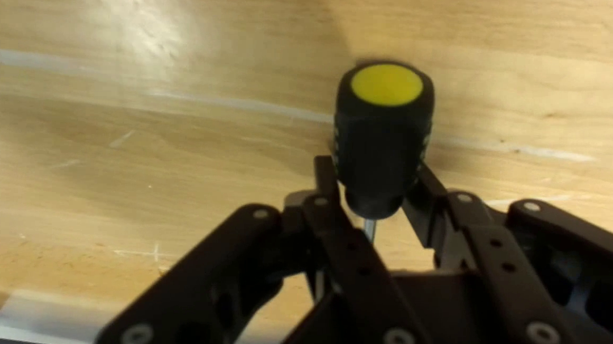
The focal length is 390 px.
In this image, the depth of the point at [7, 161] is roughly 20.9cm.
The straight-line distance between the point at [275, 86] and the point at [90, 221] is 17.6cm.
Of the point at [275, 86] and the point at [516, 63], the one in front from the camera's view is the point at [516, 63].
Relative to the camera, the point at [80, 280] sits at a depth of 34.2cm.
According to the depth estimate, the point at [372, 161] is 13.4cm from the camera.
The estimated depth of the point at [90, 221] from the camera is 25.2cm.
